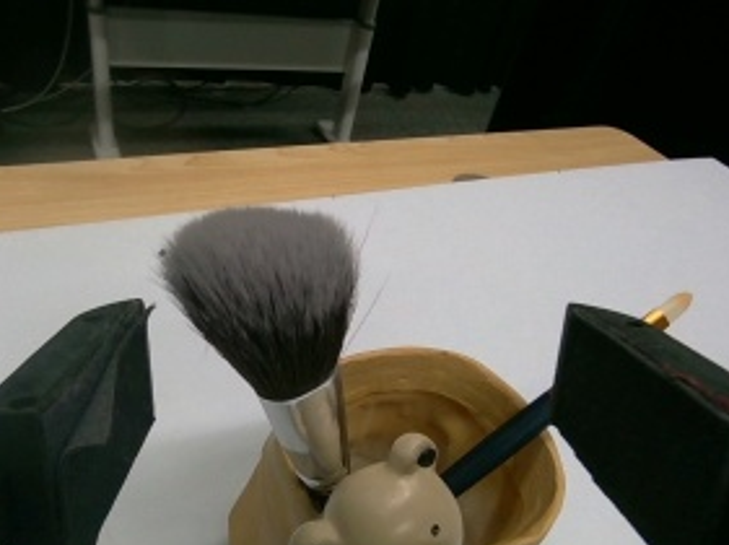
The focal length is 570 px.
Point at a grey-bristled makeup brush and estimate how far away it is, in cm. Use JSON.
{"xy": [268, 294], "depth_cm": 6.6}
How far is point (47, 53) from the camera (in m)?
1.570
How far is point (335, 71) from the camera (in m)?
1.741
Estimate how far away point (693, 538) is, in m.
0.071
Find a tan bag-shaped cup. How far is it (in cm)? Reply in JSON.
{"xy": [507, 387], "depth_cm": 16.5}
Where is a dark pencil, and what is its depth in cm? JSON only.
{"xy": [507, 439], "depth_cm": 15.1}
